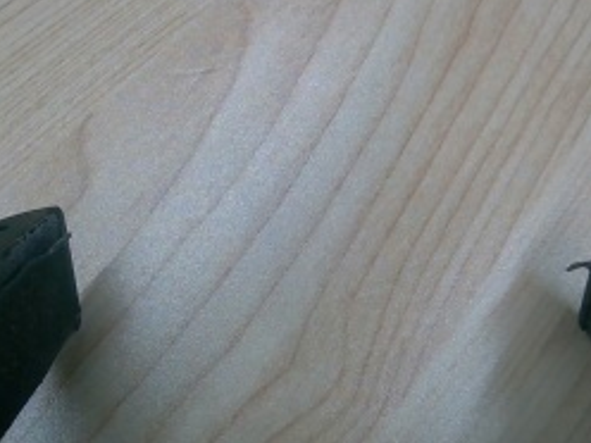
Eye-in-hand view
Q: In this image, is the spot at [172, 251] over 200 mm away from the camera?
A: No
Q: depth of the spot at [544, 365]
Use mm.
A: 93
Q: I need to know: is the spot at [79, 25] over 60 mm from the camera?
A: Yes
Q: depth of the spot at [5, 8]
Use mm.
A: 126
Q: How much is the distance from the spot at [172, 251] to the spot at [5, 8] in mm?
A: 79
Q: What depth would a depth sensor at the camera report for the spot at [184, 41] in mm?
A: 123
